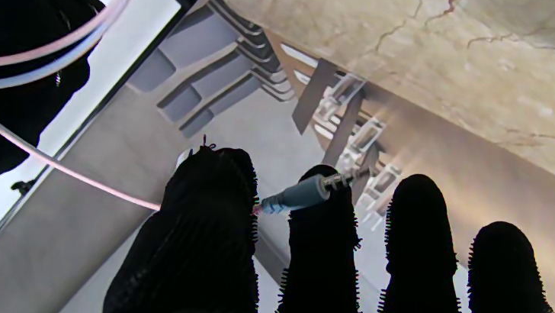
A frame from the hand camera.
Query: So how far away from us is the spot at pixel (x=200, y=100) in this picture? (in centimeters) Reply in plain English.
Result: Approximately 92.2cm.
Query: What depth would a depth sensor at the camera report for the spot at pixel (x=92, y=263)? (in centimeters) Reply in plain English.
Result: 80.6cm, roughly.
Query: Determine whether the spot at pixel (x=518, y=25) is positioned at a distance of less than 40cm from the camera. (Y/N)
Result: Y.
